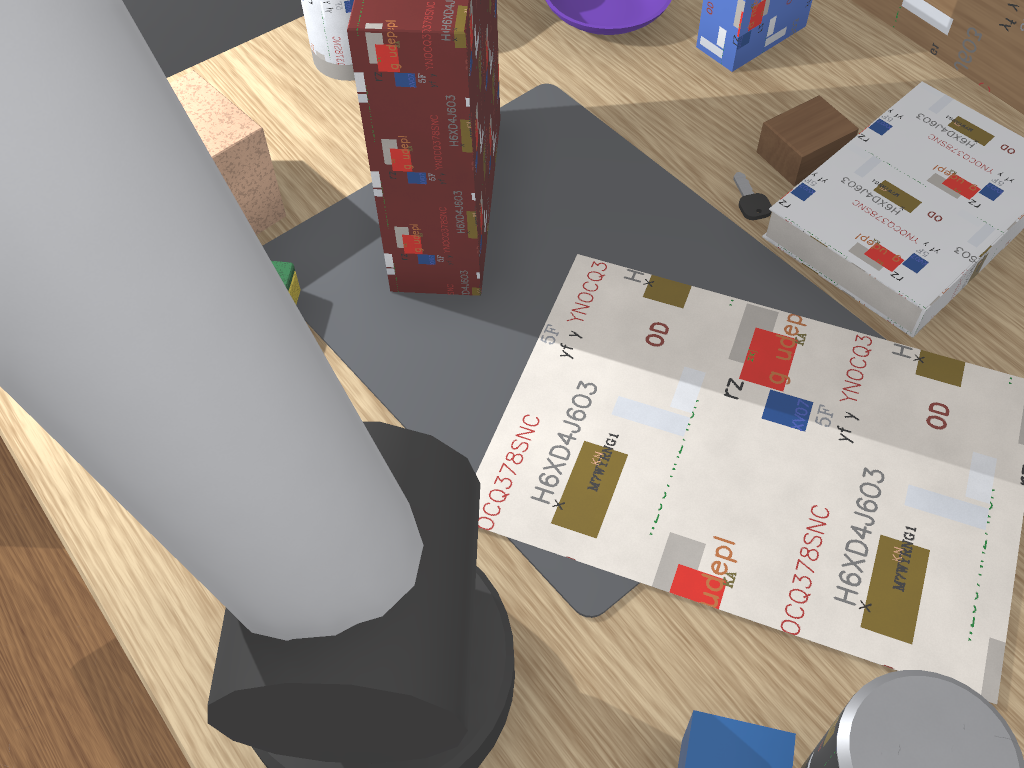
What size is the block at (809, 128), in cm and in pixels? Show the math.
Real span ≈ 5.7 cm
Edge pixels: (769, 163), (834, 108)
Span in the image = √((834 - 769)² + (163 - 108)²) = 85 px
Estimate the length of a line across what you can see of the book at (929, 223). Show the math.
Real span ≈ 12.6 cm
Edge pixels: (849, 142), (977, 273)
Span in the image = √((977 - 849)² + (273 - 142)²) = 183 px
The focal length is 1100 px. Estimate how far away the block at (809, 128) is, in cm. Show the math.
Depth = focal length · real span / span in the image = 1100 · 5.7 / 85 = 73.8 cm
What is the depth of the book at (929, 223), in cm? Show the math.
Depth = focal length · real span / span in the image = 1100 · 12.6 / 183 = 75.7 cm
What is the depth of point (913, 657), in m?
0.570
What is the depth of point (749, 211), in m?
0.747
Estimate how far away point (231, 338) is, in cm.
29.8
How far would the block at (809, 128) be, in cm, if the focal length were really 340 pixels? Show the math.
Depth = focal length · real span / span in the image = 340 · 5.7 / 85 = 22.8 cm
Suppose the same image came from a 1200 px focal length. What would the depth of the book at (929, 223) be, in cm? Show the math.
Depth = focal length · real span / span in the image = 1200 · 12.6 / 183 = 82.6 cm
